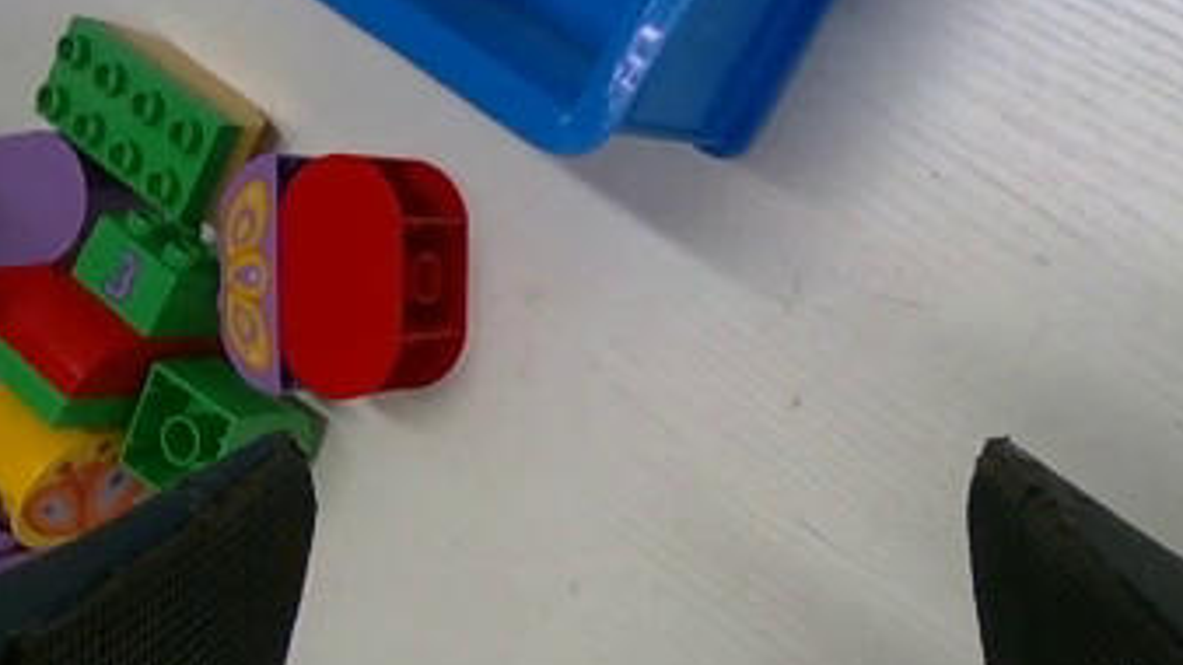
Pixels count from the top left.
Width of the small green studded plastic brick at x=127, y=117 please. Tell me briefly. Close to 3.2 cm.
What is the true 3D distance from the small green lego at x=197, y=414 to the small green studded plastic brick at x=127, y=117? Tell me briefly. roughly 8.7 cm
